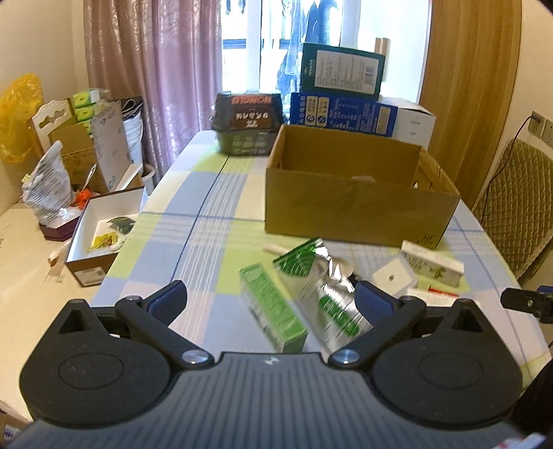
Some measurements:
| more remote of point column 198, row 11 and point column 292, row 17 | Point column 292, row 17. |
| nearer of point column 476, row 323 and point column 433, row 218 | Point column 476, row 323. |
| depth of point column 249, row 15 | 129.7 cm. |
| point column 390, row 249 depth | 43.6 cm. |
